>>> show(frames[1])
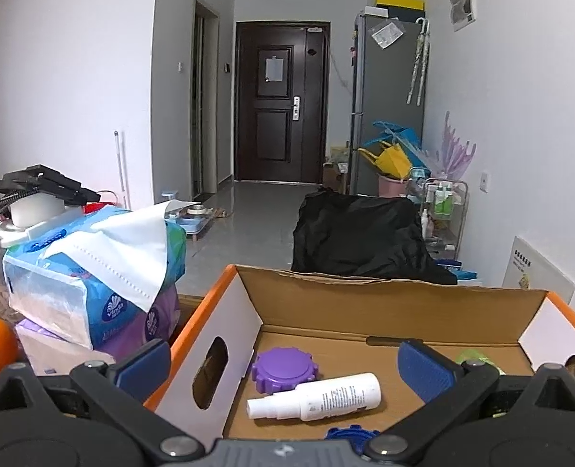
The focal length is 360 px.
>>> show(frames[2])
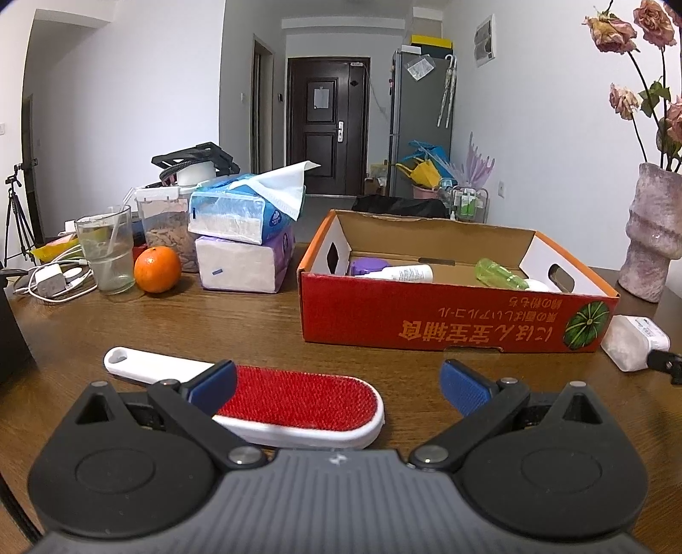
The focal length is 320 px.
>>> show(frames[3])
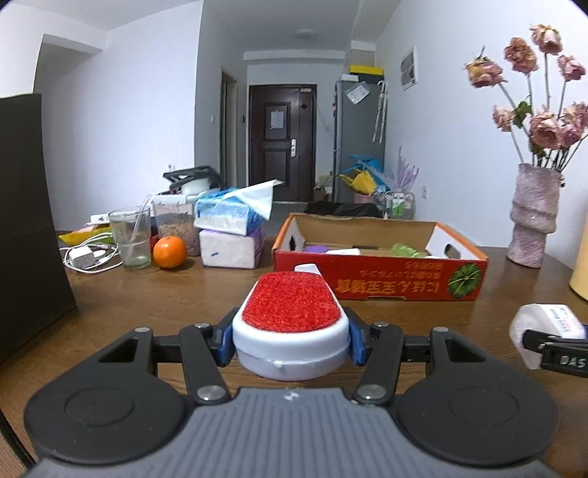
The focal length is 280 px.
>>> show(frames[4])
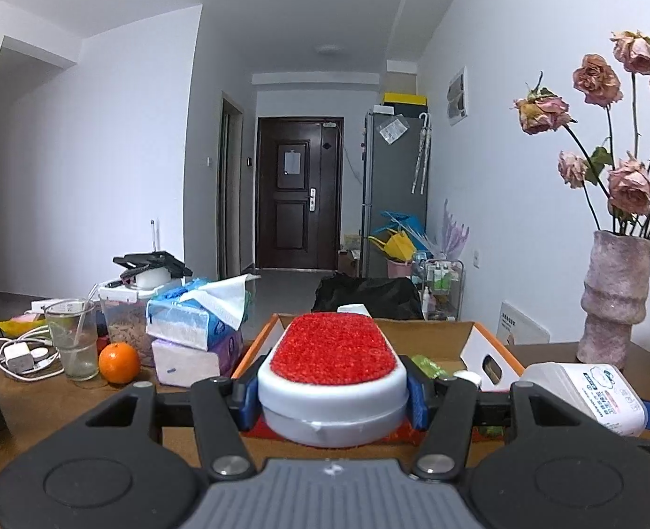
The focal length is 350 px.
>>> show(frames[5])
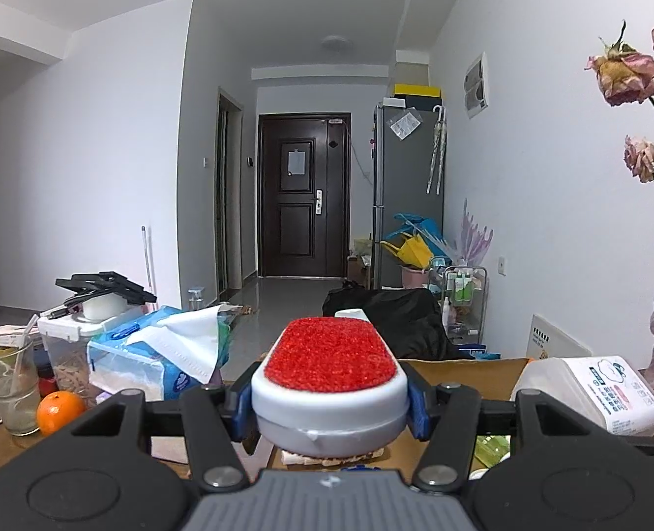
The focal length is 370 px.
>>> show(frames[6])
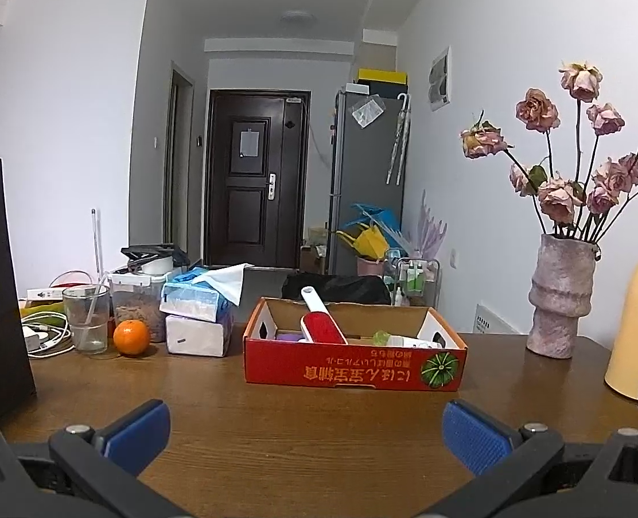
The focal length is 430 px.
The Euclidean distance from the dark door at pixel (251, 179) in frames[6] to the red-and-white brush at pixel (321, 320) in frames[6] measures 4.4 m.
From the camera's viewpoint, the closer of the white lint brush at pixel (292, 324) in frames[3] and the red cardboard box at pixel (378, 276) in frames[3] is the white lint brush.
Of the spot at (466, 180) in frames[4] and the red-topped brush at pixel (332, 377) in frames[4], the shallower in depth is the red-topped brush at pixel (332, 377) in frames[4].
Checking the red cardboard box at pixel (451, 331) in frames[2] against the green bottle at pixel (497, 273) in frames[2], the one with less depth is the red cardboard box.
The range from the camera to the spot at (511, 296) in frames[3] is 0.4 m.
